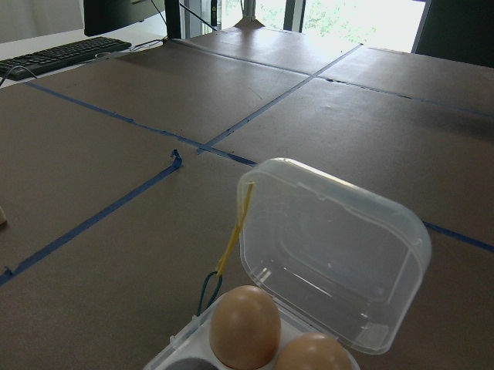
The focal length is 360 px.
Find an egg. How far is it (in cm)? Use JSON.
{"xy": [245, 323], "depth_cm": 19.5}
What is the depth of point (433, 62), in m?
0.935
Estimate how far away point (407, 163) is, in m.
0.486
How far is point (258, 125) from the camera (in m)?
0.553
